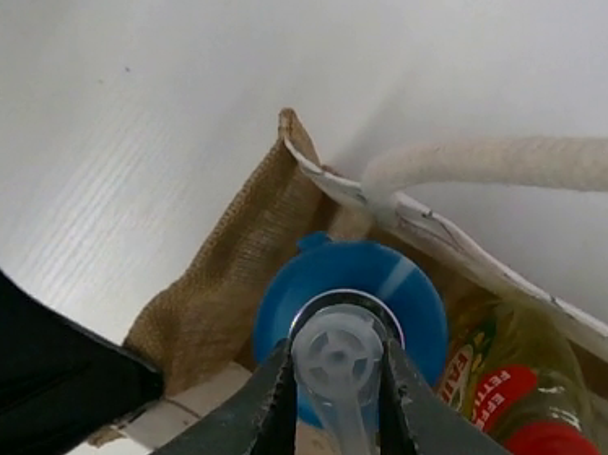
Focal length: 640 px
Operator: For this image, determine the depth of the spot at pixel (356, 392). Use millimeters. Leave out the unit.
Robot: 146
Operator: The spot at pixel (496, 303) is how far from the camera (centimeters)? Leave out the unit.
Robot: 31
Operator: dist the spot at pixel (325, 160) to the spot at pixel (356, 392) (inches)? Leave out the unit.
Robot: 10
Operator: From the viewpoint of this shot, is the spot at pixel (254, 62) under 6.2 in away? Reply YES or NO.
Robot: NO
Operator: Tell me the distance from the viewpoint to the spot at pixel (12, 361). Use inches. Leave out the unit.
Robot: 8
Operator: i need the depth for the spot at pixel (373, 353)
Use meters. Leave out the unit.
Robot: 0.15
